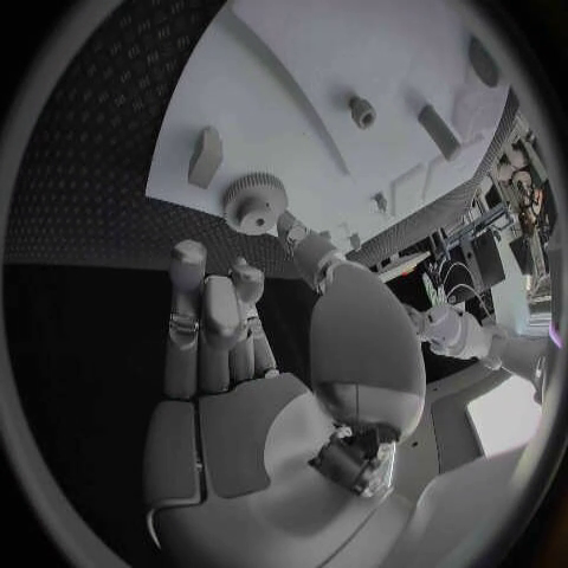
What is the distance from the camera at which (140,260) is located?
0.493 feet

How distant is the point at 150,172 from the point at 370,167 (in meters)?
0.19

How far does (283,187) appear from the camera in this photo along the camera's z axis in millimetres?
129

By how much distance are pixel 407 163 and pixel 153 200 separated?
26.1 cm

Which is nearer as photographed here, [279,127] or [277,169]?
[279,127]

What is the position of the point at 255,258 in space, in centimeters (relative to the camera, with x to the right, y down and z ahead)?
(-4.0, -3.3, 25.5)

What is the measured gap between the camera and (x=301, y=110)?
3.06 inches

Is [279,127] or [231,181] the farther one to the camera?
[231,181]

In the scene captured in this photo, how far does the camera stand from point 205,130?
0.07 metres

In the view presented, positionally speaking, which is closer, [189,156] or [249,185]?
[189,156]

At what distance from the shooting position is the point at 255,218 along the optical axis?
0.419 feet

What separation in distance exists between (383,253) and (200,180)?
626mm

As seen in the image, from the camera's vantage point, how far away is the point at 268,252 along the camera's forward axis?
0.829 feet

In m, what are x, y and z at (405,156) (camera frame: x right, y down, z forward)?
(0.133, -0.108, 0.117)

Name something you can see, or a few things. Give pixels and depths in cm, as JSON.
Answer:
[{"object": "gear", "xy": [255, 199], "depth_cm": 12.1}]

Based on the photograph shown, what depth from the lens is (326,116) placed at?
73mm

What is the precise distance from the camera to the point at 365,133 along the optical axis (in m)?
0.09

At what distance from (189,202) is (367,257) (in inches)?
20.56
